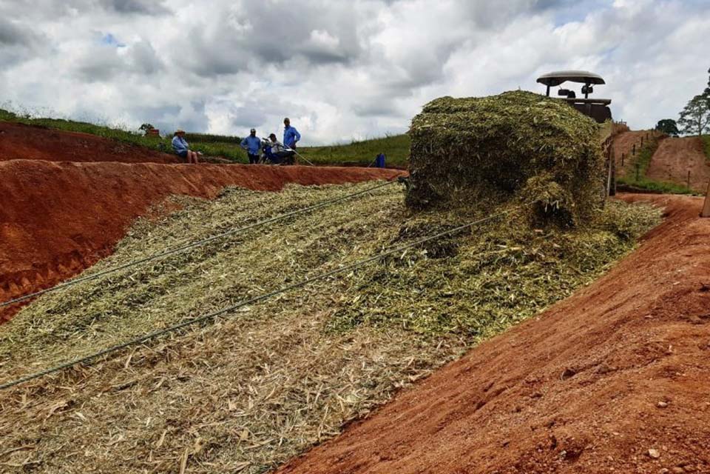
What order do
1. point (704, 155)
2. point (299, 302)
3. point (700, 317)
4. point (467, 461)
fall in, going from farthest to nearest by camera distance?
point (704, 155), point (299, 302), point (700, 317), point (467, 461)

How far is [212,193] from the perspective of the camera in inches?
494

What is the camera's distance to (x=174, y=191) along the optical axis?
1193 centimetres

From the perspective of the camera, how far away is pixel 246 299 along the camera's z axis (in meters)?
6.11

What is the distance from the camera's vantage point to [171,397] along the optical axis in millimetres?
4473

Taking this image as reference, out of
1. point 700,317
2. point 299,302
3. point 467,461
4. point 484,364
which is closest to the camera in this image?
point 467,461

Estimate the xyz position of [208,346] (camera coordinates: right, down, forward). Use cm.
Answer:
(-143, 107, 519)

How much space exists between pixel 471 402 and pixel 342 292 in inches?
105

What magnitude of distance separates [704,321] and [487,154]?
13.7ft

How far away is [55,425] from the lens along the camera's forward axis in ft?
14.5

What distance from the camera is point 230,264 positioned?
7.55 meters

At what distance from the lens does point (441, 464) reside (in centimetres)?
237

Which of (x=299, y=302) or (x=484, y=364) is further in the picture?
(x=299, y=302)

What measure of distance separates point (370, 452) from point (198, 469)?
4.28 feet

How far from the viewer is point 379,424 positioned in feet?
11.5

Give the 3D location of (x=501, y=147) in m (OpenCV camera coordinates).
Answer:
(1.83, -1.11, 6.63)

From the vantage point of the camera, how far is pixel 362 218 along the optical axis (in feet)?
26.5

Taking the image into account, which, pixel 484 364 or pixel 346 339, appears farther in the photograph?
pixel 346 339

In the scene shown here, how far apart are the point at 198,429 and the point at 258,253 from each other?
12.7ft

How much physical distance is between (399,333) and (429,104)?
4.45 metres

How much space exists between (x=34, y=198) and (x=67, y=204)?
1.83 feet

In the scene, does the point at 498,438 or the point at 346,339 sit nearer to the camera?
the point at 498,438

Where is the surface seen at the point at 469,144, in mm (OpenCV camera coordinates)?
(1469, -1184, 6824)
